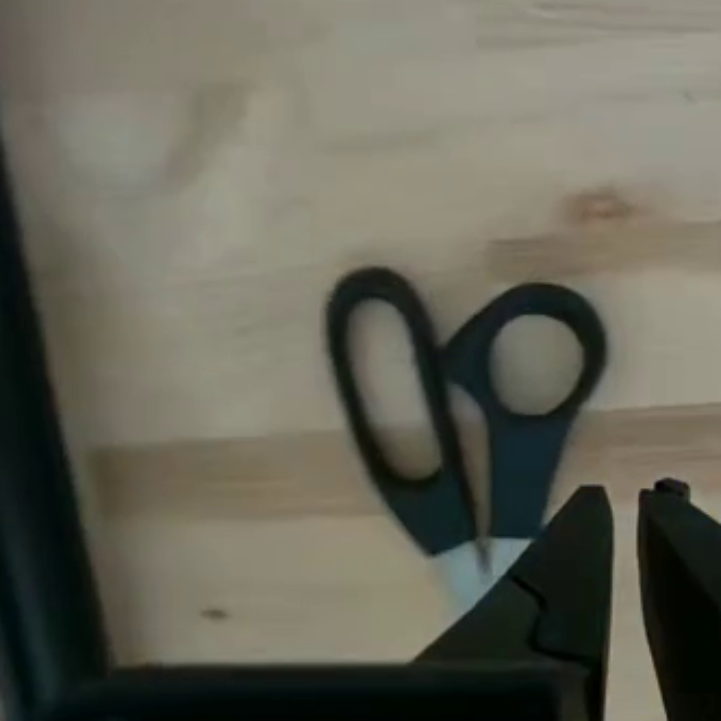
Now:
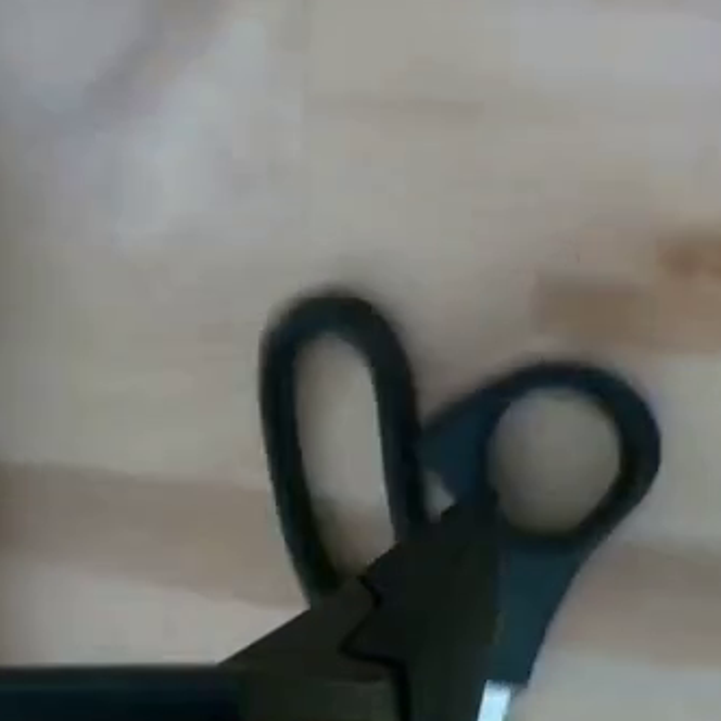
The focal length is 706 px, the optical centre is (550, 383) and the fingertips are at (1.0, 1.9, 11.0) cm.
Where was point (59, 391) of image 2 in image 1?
[158, 383]
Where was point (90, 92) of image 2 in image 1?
[158, 170]
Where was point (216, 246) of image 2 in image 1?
[268, 257]
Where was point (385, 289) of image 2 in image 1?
[393, 262]
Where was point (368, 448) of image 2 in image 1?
[406, 378]
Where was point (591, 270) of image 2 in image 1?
[525, 226]
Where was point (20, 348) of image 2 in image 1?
[125, 355]
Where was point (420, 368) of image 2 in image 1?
[430, 310]
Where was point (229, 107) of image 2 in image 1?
[260, 163]
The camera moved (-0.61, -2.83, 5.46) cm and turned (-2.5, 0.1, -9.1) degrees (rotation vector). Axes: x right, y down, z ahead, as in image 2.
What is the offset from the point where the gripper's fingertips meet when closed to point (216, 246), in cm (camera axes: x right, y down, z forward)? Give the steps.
Same point in image 1: (268, 257)
Lens distortion: small
Corrected for the turn = (268, 257) rotated by (2.5, -0.1, 9.1) degrees = (290, 181)
Shift in x = 290 - 216 = 74 px
Pixels from centre = 290 - 550 = -260 px
Depth = (focal length · move right - pixels from centre · move ahead) / shift = (706 · (-0.61) - (-260) · 5.46) / 74 = (-430.66 - (-1419.6)) / 74 = 988.94 / 74 = 13.4 cm
Right of the camera = (x - centre x) · depth / focal length = (216 - 550) · 13.4 / 706 = -6.3 cm
Down from the camera = (y - centre y) · depth / focal length = (246 - 383) · 13.4 / 706 = -2.6 cm
From the fingertips = (right, down, depth) - fingertips = (-6.3, -2.6, 13.4) - (1.0, 1.9, 11.0) = (-7.3, -4.5, 2.4) cm
Between the fingers? no
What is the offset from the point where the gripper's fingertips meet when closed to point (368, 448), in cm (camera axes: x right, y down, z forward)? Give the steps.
Same point in image 1: (406, 378)
Lens distortion: small
Corrected for the turn = (406, 378) rotated by (2.5, -0.1, 9.1) degrees = (409, 324)
Shift in y = 324 - 448 = -124 px
Pixels from centre = 324 - 383 = -59 px
Depth = (focal length · move down - pixels from centre · move ahead) / shift = (706 · (-2.83) - (-59) · 5.46) / (-124) = (-1997.98 - (-322.14)) / (-124) = -1675.84 / (-124) = 13.5 cm
Right of the camera = (x - centre x) · depth / focal length = (368 - 550) · 13.5 / 706 = -3.5 cm
Down from the camera = (y - centre y) · depth / focal length = (448 - 383) · 13.5 / 706 = 1.2 cm
From the fingertips = (right, down, depth) - fingertips = (-3.5, 1.2, 13.5) - (1.0, 1.9, 11.0) = (-4.5, -0.7, 2.5) cm
Between the fingers? no
